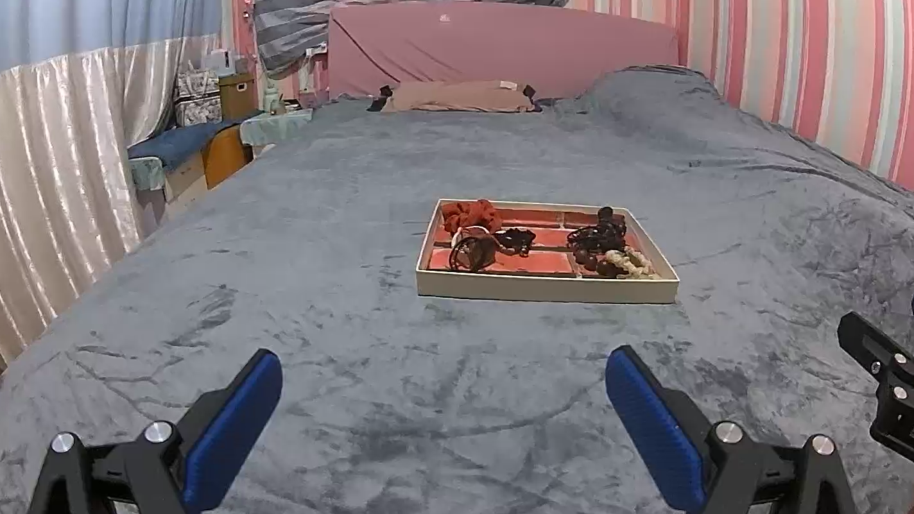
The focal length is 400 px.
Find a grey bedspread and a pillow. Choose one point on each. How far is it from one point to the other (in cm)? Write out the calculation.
Grey bedspread: pixel (377, 358), depth ≈ 37.3 cm
Pillow: pixel (460, 98), depth ≈ 179.7 cm
Difference in the image plane ≈ 77.4 cm
Depth difference = 179.7 - 37.3 = 142.4 cm
Total distance = √(difference in the image plane² + depth difference²) = √(77.4² + 142.4²) = 162.1 cm
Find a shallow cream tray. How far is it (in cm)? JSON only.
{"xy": [543, 291], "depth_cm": 44.8}
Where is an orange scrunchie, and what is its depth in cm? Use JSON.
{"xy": [470, 215], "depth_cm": 58.6}
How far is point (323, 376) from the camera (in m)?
0.346
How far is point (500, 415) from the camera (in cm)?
30.9
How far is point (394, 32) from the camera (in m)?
1.894
